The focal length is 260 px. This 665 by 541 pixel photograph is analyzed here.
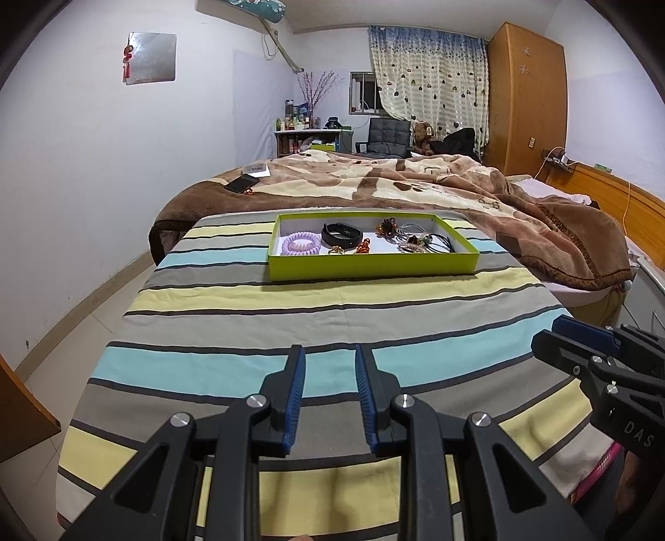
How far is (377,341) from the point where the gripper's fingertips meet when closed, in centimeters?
10.4

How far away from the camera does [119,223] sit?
105.8 cm

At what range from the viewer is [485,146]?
6.442 feet

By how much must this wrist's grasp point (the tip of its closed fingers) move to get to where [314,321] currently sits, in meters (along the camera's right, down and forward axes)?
(-0.014, 0.000, 0.115)

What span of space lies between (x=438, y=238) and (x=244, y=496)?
1.468ft

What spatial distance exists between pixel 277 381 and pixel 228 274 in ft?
0.828

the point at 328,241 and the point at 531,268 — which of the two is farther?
the point at 531,268

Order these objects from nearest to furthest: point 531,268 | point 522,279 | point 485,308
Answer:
point 485,308 → point 522,279 → point 531,268

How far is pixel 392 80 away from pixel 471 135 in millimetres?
1010

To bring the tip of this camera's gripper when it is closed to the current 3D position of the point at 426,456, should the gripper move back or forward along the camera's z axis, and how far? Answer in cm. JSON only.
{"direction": "back", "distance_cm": 7.7}

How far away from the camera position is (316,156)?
1493 millimetres

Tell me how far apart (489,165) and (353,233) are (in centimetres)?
239.0

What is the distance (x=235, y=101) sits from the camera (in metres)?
1.629

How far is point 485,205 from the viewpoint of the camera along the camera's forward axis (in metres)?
0.873

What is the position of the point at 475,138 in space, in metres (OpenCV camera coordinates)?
(1.505, -1.513, 1.992)

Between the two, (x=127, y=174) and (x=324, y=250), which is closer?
(x=324, y=250)

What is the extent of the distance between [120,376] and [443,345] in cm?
30.6

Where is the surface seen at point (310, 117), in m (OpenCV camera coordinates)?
(-0.217, -1.919, 2.457)

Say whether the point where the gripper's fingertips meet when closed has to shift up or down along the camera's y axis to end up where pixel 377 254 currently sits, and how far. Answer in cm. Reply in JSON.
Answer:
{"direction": "up", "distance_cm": 7.1}

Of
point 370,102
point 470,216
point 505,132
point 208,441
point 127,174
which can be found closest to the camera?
point 208,441

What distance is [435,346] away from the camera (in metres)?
0.218

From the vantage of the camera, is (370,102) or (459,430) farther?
(370,102)

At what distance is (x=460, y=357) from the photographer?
0.204 meters

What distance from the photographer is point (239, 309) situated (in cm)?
25.7

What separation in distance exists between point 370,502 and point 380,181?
3.412ft

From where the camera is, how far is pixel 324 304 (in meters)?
0.266

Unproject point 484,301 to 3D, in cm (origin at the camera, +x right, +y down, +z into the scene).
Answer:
(19.0, 1.8, 27.1)
